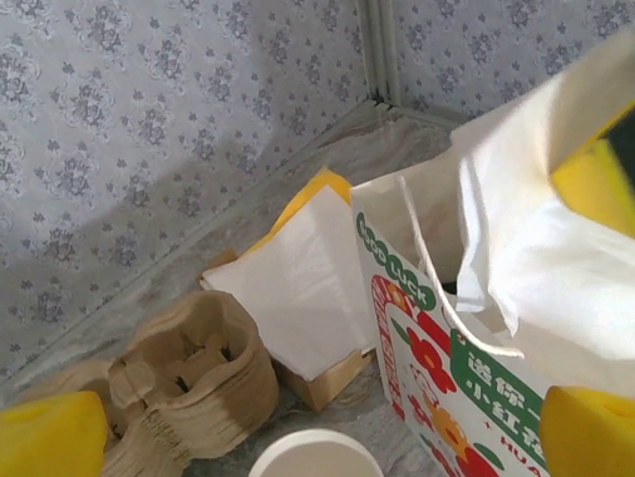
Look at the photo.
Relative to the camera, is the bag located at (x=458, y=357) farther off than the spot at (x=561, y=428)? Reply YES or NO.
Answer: YES.
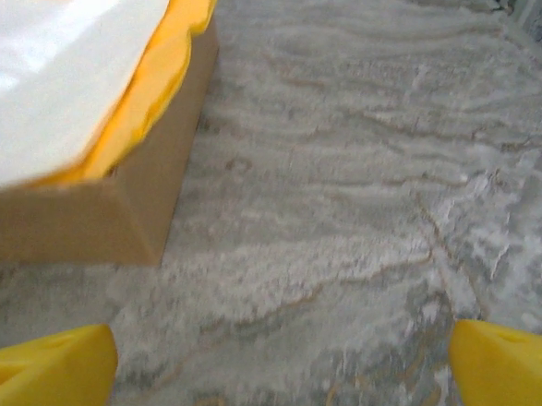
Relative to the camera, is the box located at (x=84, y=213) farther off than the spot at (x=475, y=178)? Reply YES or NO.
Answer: NO.
